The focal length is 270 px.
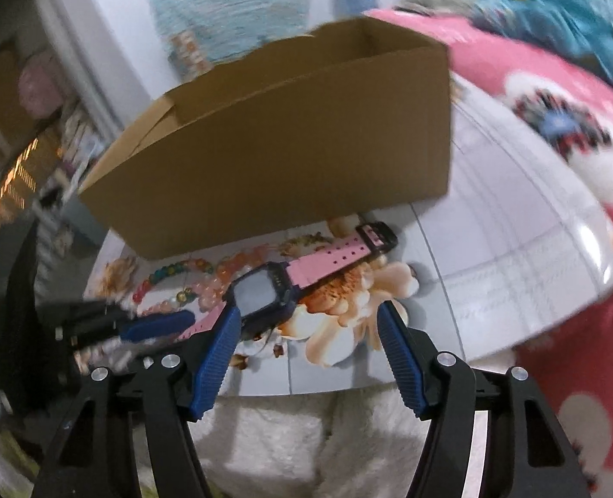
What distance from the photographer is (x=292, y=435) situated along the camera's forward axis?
0.448 feet

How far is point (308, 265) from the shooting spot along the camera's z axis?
0.516ft

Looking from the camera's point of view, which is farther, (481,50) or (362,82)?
(481,50)

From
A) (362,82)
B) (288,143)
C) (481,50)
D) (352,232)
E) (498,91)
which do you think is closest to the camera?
(362,82)

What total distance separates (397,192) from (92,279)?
1.195 ft

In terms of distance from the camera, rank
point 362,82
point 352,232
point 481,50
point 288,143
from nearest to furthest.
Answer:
1. point 362,82
2. point 288,143
3. point 352,232
4. point 481,50

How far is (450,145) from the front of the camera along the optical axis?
0.13m

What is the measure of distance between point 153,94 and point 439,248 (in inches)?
75.77

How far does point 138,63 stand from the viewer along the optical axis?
1.13 metres

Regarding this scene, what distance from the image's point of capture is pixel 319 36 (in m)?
0.23

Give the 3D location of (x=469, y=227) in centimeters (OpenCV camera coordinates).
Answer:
(10.1, -1.3, 14.1)

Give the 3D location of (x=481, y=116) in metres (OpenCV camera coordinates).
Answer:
(0.161, -0.122, 0.183)

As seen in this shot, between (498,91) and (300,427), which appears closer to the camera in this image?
(300,427)

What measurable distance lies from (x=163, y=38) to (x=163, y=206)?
212.6 centimetres

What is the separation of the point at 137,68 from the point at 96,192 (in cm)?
176.6

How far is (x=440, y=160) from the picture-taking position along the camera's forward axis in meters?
0.14

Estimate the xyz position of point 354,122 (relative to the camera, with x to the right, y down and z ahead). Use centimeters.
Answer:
(2.5, -6.6, 12.6)

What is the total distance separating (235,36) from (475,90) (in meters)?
2.06

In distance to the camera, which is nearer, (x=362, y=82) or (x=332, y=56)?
(x=362, y=82)

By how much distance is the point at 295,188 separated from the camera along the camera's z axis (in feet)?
0.54

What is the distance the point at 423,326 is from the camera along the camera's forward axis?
12.3cm

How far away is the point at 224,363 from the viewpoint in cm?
9.0

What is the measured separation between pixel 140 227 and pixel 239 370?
14.3 cm
